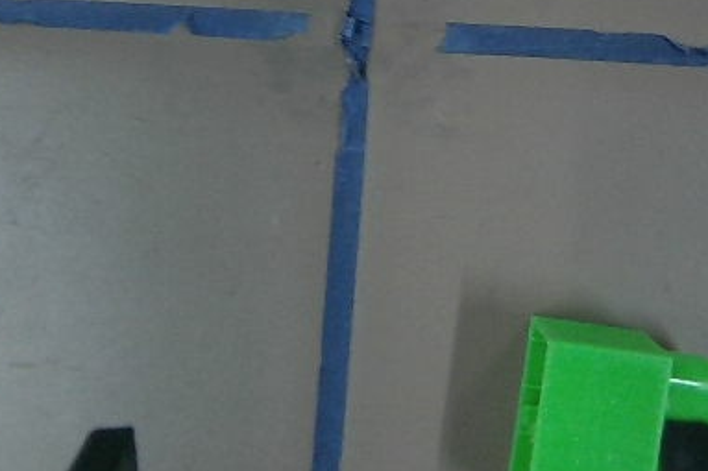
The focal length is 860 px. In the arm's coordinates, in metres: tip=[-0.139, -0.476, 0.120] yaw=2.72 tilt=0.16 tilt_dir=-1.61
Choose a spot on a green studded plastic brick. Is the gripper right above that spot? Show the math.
Green studded plastic brick: at (599, 392)
Where the gripper would land: (391, 317)
Error right in the picture ≈ 0.061 m
Error up in the picture ≈ -0.016 m
Picture right, in the arm's axes = (cos(yaw), sin(yaw)) = (cos(2.72), sin(2.72)) = (-0.912, 0.409)
Picture up, in the arm's axes = (-sin(yaw), cos(yaw)) = (-0.409, -0.912)
Move = error right * picture right + error up * picture up = 0.061 * (-0.912, 0.409) + (-0.016) * (-0.409, -0.912) = (-0.049, 0.040) m
New position = tip + move = (-0.139, -0.476) + (-0.049, 0.040) = (-0.188, -0.436) m
Length of the move = sqrt((-0.049)^2 + 0.040^2) = 0.063 m
Lined up (within 0.02 m)? 0.063 >= 0.02, so no
